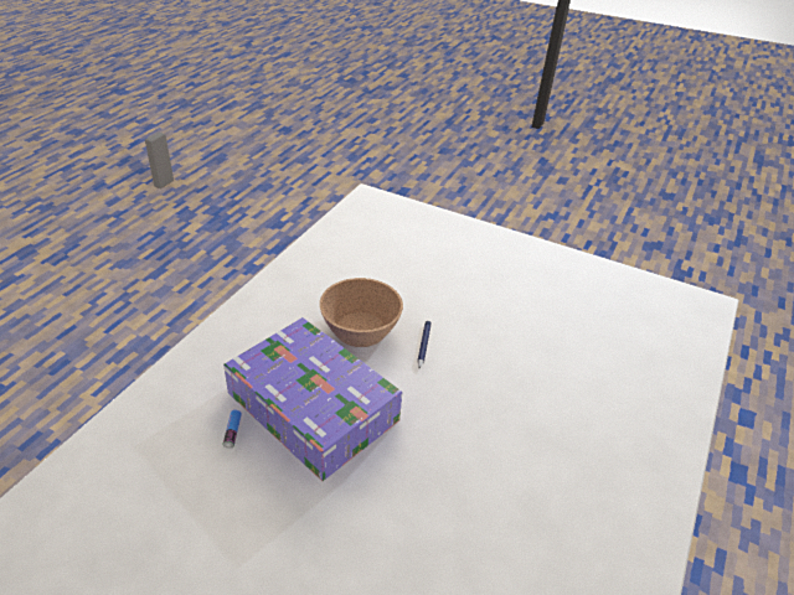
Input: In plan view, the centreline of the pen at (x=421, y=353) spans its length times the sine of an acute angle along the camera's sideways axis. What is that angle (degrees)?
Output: 6
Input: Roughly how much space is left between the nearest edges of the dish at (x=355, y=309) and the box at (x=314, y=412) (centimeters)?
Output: 2.5
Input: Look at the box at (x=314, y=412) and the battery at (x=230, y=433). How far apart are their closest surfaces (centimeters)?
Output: 1.1
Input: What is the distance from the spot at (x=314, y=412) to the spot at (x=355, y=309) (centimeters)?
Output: 25.5
